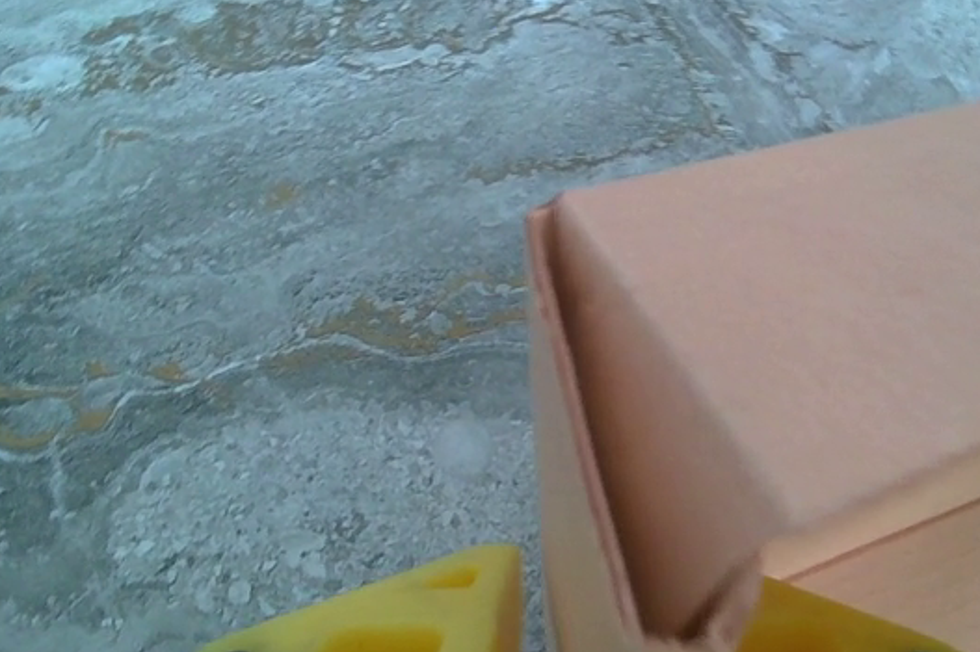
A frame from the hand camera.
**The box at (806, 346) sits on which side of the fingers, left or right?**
right

